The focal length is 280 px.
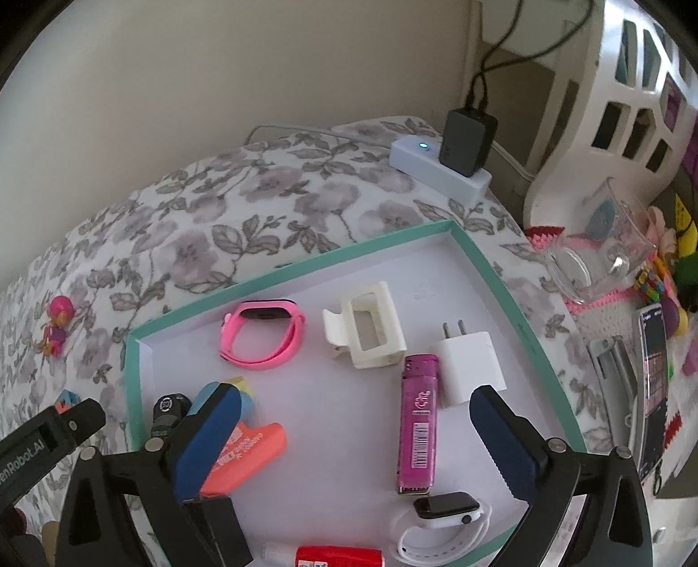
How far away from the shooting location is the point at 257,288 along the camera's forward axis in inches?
7.90

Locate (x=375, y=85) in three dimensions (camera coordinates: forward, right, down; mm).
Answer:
(368, 41, -327)

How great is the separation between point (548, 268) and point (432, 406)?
197mm

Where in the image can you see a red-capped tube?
(339, 561)

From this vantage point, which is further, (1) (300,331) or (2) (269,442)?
(1) (300,331)

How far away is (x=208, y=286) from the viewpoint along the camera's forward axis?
0.23 metres

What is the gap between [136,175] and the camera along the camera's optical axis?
0.35m

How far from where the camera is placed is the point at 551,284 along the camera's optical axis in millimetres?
217

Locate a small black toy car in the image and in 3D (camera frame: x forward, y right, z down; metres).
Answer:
(168, 412), at (0.149, -0.128, 0.088)

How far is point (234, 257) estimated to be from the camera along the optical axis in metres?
0.25

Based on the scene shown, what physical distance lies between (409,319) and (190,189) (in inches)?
12.92

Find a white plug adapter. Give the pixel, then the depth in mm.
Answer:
(469, 365), 154 mm

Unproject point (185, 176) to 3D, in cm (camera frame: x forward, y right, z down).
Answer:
(34.3, -24.5, -16.6)

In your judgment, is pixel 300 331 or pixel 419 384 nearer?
pixel 419 384

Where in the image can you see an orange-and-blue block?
(245,455)

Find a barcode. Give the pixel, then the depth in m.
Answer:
(418, 433), 0.135 m

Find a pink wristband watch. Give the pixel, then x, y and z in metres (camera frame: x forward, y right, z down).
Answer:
[263, 336], at (0.200, -0.065, 0.039)

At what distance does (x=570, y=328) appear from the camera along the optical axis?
0.19 m

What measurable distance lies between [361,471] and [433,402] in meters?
0.07

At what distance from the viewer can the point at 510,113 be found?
315mm

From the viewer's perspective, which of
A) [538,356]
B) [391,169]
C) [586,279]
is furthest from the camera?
[391,169]

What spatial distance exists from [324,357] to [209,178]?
0.30m

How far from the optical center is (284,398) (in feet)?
0.57
